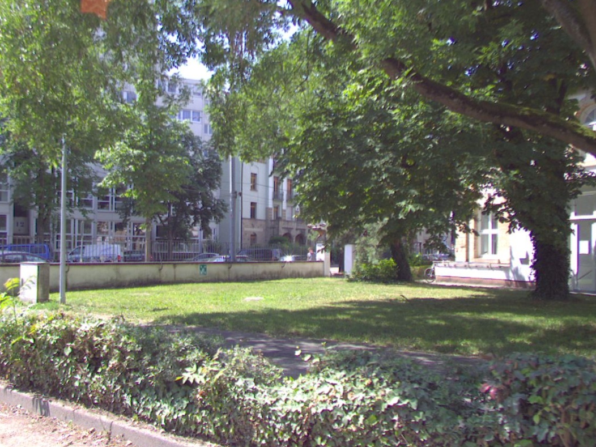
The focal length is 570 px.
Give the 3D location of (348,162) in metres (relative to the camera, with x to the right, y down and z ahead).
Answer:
(1.02, -1.24, 12.13)

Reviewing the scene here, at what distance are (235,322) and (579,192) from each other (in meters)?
7.90

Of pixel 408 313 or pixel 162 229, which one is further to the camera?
pixel 162 229

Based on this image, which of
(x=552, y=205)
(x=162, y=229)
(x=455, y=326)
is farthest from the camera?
(x=162, y=229)

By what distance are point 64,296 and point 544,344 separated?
11469 millimetres

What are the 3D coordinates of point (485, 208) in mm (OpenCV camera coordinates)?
(3907, -296, 12674)

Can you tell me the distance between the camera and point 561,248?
1295cm

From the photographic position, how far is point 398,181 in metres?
14.5

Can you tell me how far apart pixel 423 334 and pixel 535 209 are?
565 centimetres

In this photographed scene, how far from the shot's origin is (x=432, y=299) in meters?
15.0

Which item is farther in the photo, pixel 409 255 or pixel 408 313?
pixel 409 255

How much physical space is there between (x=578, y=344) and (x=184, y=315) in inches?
242

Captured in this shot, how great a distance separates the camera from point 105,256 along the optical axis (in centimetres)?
3939

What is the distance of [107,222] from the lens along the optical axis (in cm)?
5128

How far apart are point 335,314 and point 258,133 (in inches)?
190

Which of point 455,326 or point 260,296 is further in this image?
point 260,296

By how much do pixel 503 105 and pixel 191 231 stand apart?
45586mm

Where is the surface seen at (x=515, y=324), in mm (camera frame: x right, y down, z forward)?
(3179, 1463, 8874)

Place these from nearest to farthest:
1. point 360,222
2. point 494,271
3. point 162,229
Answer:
1. point 360,222
2. point 494,271
3. point 162,229

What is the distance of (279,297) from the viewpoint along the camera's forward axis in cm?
1579

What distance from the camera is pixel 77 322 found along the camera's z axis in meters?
9.75

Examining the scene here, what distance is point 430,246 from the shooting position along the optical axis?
11716 millimetres

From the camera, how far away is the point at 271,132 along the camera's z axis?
1226 cm
